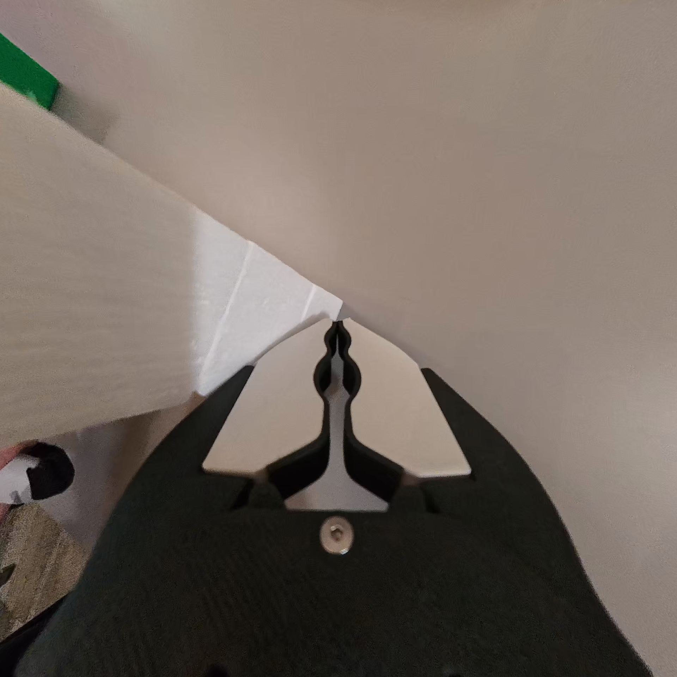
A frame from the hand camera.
Tell me if point (x=49, y=415) is beyond 10 cm from the camera.
Answer: nope
Please tell me the depth of point (x=242, y=394) as seen from the camera.
Answer: ~8.6 cm
Find the difference in distance from the camera, point (x=656, y=263) versus point (x=489, y=426).
Answer: ~5.4 cm
If I'm looking through this camera, how far away is point (x=470, y=291)?
Answer: ~15.2 cm
For the log: distance between point (x=242, y=394) and point (x=607, y=540)?
Answer: ~17.9 cm
How far is point (x=607, y=540) from where the picture was taken?
Answer: ~13.3 cm
How far is point (x=489, y=426) away from point (x=49, y=415)?
Answer: ~10.2 cm
